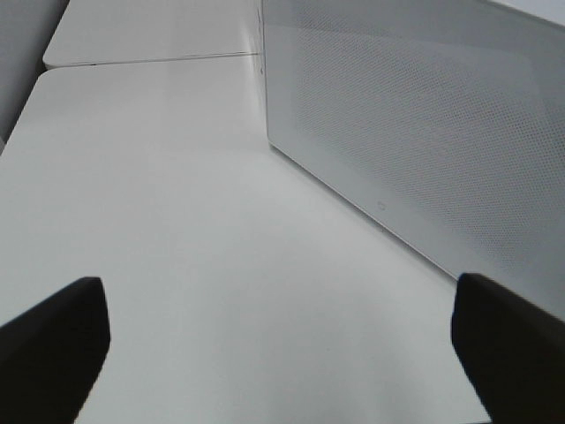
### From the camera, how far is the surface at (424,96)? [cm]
around 32.1 cm

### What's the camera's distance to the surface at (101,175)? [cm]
around 51.7 cm

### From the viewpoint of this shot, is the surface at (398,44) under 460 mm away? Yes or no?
yes

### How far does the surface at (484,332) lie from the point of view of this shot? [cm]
around 10.6 cm

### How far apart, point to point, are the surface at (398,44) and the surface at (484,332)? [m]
around 0.255 m

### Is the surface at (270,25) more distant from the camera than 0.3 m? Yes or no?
yes

